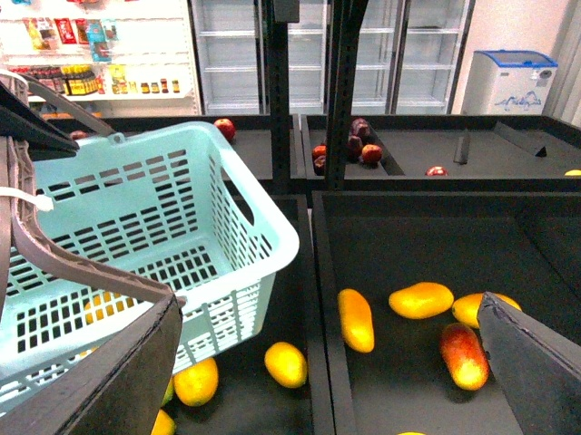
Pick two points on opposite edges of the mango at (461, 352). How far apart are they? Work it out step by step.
Physical size ≈ 10.8 cm
Opposite edges: (449, 324), (478, 389)
Size in the image = sqrt((478 - 449)^2 + (389 - 324)^2) = 71 px
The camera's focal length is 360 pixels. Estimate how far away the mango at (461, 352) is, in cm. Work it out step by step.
Distance from the camera = focal length * physical size / size in the image = 360 * 10.8 / 71 = 54.8 cm
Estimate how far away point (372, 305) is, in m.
0.70
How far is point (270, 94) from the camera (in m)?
0.83
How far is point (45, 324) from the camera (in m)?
0.51
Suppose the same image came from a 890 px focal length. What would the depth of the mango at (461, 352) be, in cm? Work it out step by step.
Distance from the camera = focal length * physical size / size in the image = 890 * 10.8 / 71 = 135.4 cm
